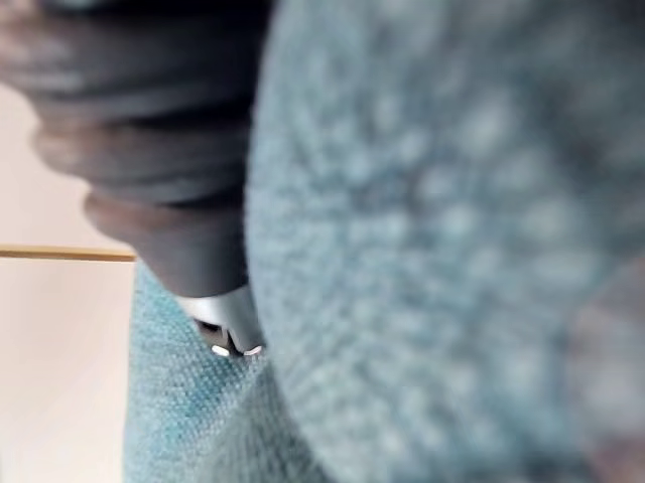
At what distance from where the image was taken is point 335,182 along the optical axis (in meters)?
0.066

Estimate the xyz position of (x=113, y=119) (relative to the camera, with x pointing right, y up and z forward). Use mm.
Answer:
(-41, 27, 61)

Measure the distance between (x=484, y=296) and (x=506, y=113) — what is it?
2.3cm

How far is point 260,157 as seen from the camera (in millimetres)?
76

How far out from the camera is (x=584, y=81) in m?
0.030

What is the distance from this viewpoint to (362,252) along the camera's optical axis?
0.209 feet

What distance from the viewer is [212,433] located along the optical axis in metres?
0.093

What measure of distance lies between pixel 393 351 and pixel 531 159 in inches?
1.61

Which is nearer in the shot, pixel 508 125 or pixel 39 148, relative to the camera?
pixel 508 125

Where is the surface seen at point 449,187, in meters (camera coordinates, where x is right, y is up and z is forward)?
(0.018, 0.009, 0.040)

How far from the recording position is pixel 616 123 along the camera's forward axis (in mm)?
32

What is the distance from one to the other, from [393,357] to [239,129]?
0.059 metres

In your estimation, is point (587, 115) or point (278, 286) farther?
point (278, 286)

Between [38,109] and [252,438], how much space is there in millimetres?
90

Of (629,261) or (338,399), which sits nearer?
(629,261)

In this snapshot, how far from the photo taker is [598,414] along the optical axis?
37mm

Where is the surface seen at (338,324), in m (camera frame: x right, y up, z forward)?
(0.005, -0.016, 0.070)

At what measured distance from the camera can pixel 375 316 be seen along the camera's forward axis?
6.3 centimetres

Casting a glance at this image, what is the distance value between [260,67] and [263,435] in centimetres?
8.7

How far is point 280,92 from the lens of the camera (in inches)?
2.53
